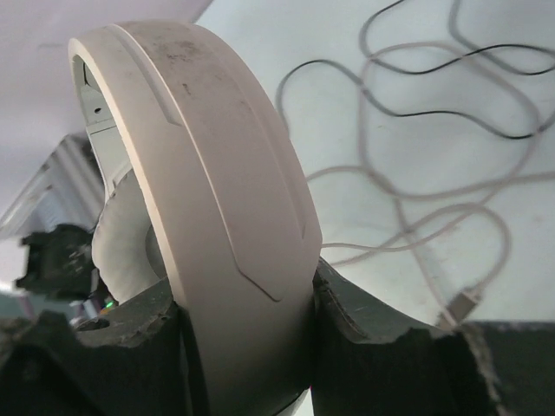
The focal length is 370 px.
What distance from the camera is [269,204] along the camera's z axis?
3.69 inches

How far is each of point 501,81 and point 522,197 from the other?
124mm

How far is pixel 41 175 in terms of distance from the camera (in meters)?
0.665

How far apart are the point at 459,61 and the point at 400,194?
16.1 centimetres

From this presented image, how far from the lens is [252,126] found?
3.89 inches

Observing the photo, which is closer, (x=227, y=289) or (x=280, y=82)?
(x=227, y=289)

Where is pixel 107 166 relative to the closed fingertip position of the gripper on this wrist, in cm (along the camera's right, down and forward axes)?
(-8.8, -4.2, 5.8)

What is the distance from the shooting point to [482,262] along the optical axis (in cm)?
36.3

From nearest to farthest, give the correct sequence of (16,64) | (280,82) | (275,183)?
(275,183)
(280,82)
(16,64)

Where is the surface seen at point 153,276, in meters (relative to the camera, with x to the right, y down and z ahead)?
(-0.066, 0.036, 0.196)

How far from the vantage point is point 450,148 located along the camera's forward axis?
0.399 m

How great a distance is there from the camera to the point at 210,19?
58.5cm

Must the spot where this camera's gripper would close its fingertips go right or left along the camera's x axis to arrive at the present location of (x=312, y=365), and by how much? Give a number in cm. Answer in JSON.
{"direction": "right", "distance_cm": 1.9}

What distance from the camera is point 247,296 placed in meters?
0.089

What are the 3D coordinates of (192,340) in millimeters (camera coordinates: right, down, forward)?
(-19, 30, 84)

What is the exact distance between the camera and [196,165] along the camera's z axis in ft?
0.287

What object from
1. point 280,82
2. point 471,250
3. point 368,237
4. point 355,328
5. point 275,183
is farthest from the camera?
point 280,82

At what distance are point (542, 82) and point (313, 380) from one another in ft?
1.343

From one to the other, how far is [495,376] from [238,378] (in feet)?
0.226

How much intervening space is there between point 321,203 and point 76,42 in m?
0.354

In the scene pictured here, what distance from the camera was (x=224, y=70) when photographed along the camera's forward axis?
106 mm

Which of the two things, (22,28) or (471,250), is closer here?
(471,250)

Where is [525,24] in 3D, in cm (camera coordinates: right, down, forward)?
(25.7, -19.0, 39.8)

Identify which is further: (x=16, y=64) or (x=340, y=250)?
(x=16, y=64)

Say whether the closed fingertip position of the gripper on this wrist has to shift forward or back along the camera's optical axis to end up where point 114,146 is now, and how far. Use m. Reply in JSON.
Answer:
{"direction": "forward", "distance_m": 0.053}

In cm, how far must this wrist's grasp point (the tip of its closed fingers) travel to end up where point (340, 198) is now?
29.7

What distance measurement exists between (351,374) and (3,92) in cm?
68.9
